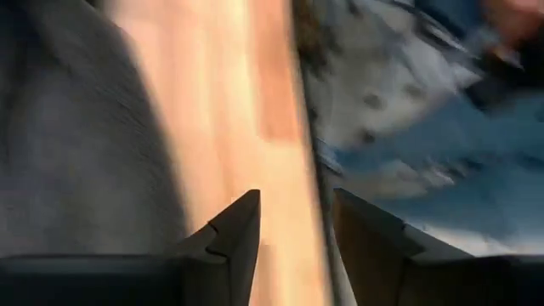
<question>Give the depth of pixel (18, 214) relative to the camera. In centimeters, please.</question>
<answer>18.4 centimeters</answer>
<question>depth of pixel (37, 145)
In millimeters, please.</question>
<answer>199 millimeters</answer>
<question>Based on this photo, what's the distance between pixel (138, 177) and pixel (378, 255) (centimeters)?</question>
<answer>20.5 centimeters</answer>
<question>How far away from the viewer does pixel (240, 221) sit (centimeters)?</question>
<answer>7.4 centimeters</answer>
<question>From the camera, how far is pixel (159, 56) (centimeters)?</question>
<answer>25.7 centimeters</answer>
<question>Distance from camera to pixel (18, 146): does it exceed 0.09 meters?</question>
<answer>Yes</answer>
